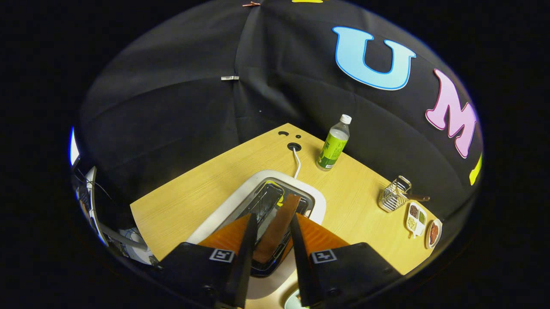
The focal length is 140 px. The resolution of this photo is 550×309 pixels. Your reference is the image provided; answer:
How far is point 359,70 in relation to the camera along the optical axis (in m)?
0.36

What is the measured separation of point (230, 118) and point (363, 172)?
755mm

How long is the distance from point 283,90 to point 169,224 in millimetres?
759

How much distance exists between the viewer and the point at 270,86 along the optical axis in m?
0.67

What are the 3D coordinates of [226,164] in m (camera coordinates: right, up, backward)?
(-0.151, -0.034, -0.424)

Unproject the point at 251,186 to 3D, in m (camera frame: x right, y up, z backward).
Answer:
(-0.032, -0.050, -0.187)

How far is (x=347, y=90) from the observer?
0.45 metres

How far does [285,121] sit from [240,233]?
2.353 feet

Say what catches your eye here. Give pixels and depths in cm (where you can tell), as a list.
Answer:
- divided dish (415, 219)
- small dish (433, 232)
- wire basket (393, 196)
- white toaster (223, 211): 15.1 cm
- green bottle (333, 144): 39.2 cm
- wooden table (193, 193): 31.5 cm

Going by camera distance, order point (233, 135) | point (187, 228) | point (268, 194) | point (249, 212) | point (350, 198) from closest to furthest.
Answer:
point (249, 212), point (268, 194), point (187, 228), point (350, 198), point (233, 135)

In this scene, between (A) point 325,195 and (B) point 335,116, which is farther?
(B) point 335,116

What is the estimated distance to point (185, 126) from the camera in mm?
594

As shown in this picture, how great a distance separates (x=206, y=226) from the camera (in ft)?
0.43

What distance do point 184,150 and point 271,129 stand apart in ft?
1.70

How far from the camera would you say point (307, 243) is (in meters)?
0.08

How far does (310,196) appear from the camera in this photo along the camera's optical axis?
182 mm

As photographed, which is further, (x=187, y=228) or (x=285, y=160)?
(x=285, y=160)

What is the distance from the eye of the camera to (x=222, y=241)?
8.0 centimetres
